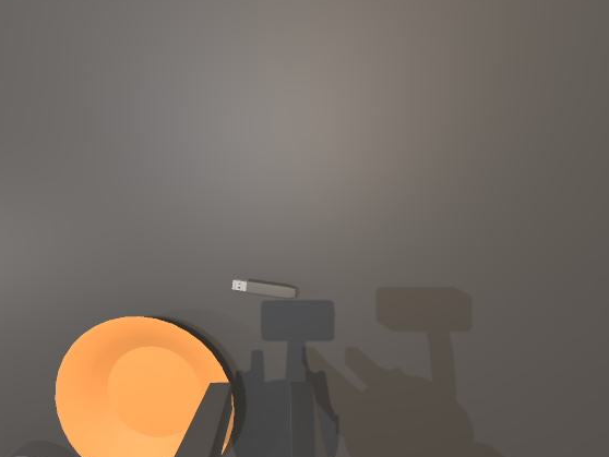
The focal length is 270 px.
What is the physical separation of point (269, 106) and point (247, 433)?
289mm

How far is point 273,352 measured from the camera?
0.235 meters

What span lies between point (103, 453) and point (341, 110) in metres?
0.362

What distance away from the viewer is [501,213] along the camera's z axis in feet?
0.734

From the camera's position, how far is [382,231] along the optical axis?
226 millimetres

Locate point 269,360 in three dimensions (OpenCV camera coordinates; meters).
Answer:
(-0.031, 0.118, 0.235)

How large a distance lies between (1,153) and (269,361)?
0.975 feet

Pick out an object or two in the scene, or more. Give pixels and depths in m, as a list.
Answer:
- plate [133,395]: 0.236 m
- plug [264,288]: 0.221 m

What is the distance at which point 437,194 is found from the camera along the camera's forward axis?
224mm

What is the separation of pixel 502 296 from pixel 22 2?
0.462m

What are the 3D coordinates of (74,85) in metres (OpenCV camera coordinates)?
(-0.192, -0.119, 0.223)

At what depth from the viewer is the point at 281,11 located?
217 millimetres

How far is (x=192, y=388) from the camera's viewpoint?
234 mm

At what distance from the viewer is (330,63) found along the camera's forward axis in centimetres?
21.9

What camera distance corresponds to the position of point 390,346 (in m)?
0.233
